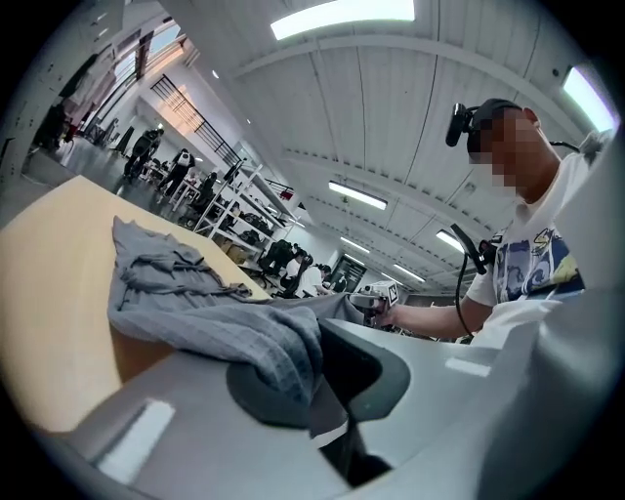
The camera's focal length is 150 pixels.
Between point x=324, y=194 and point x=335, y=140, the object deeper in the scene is point x=324, y=194.
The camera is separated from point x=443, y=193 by 1.7 m.
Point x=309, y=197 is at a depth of 4.7 m.
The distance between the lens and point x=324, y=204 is 4.6 m.
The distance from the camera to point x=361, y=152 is 2.0 m.
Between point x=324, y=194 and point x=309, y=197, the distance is 0.8 m.
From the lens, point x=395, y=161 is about 1.8 m away.
